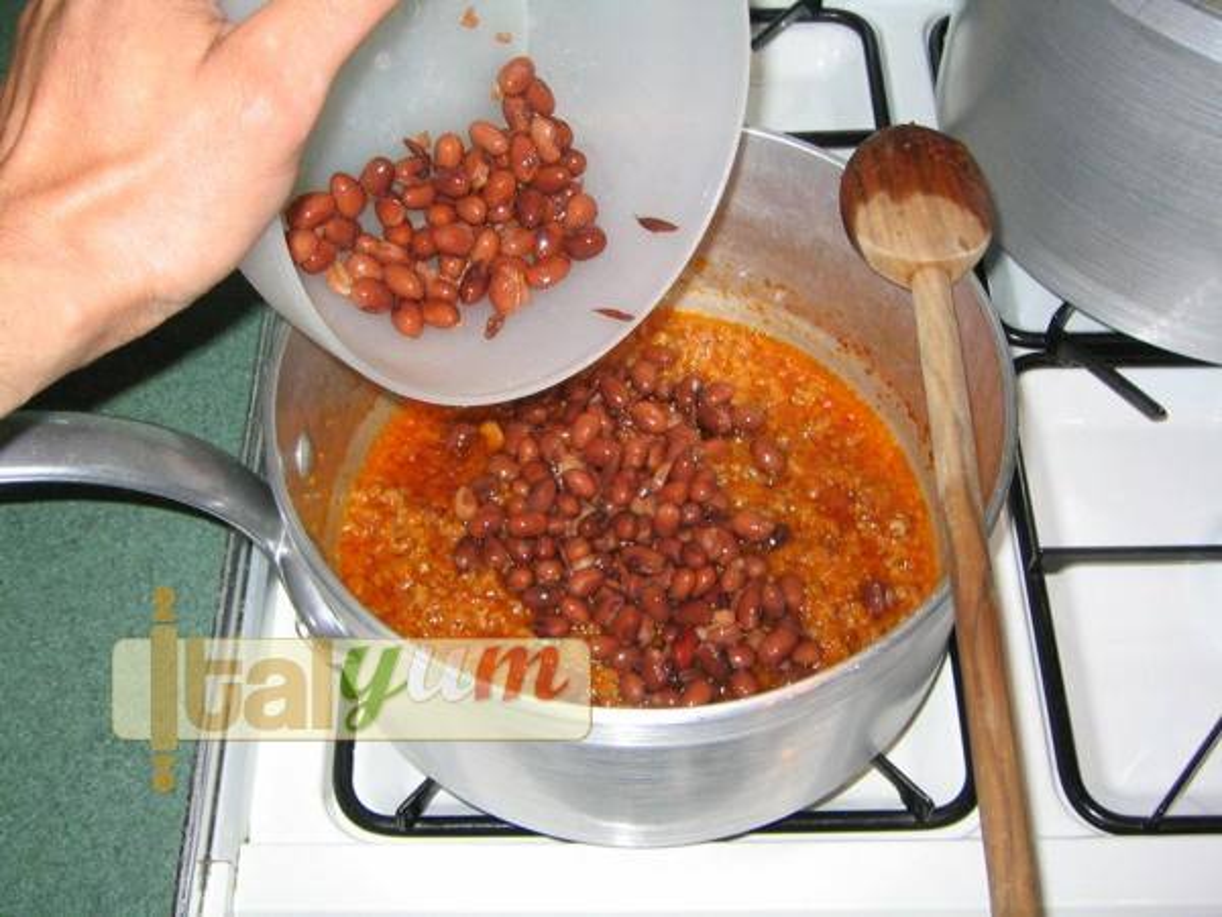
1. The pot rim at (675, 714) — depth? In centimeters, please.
approx. 56.6 cm
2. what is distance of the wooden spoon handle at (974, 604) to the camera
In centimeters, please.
approx. 57.7 cm
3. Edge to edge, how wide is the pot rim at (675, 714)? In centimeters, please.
approx. 19.9 cm
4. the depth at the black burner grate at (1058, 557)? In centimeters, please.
approx. 68.7 cm
